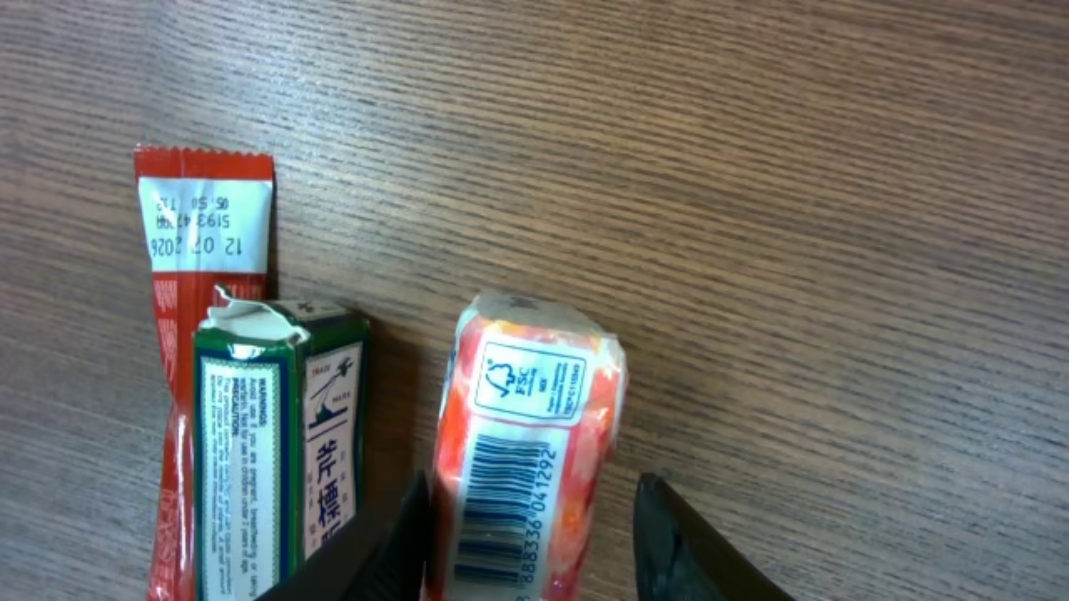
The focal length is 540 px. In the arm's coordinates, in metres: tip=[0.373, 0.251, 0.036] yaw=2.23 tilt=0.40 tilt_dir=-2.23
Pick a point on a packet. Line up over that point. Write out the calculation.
Packet: pixel (537, 373)
Going straight down, the gripper lands at: (528, 497)
Offset right in the image ~ 0.003 m
Offset up in the image ~ 0.025 m
Image right, in the arm's axes = (cos(yaw), sin(yaw)) = (cos(2.23), sin(2.23)) = (-0.612, 0.790)
Image up, in the arm's axes = (-sin(yaw), cos(yaw)) = (-0.790, -0.612)
Move = offset right * image right + offset up * image up = 0.003 * (-0.612, 0.790) + 0.025 * (-0.790, -0.612) = (-0.022, -0.013) m
New position = tip + move = (0.373, 0.251) + (-0.022, -0.013) = (0.351, 0.238) m
Distance to move = sqrt((-0.022)**2 + (-0.013)**2) = 0.026 m
Lined up already (within 0.02 m)? 0.026 >= 0.02, so no
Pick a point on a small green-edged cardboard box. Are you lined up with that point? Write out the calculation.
Small green-edged cardboard box: pixel (279, 349)
Going straight down, the gripper lands at: (528, 497)
Offset right in the image ~ -0.053 m
Offset up in the image ~ 0.022 m
Image right, in the arm's axes = (cos(yaw), sin(yaw)) = (cos(2.23), sin(2.23)) = (-0.612, 0.790)
Image up, in the arm's axes = (-sin(yaw), cos(yaw)) = (-0.790, -0.612)
Move = offset right * image right + offset up * image up = -0.053 * (-0.612, 0.790) + 0.022 * (-0.790, -0.612) = (0.015, -0.055) m
New position = tip + move = (0.373, 0.251) + (0.015, -0.055) = (0.388, 0.196) m
Distance to move = sqrt(0.015**2 + (-0.055)**2) = 0.057 m
Lined up (within 0.02 m)? 0.057 >= 0.02, so no
